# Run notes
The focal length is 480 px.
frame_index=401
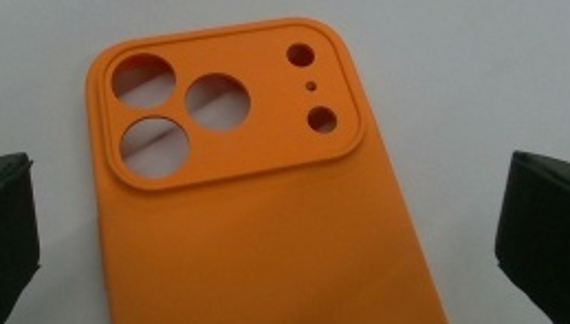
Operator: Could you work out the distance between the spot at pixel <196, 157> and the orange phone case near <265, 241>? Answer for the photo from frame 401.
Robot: 0.03 meters.
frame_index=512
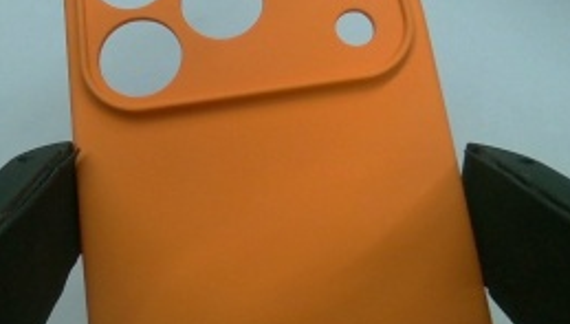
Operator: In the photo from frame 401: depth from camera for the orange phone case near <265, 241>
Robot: 0.12 meters.
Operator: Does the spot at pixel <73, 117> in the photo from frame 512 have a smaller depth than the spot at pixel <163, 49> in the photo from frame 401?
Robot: Yes.
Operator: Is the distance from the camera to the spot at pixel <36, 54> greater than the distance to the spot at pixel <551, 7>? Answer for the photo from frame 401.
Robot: No.
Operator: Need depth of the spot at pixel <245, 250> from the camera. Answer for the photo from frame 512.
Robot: 0.08 meters.
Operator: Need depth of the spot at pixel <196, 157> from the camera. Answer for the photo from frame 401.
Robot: 0.12 meters.
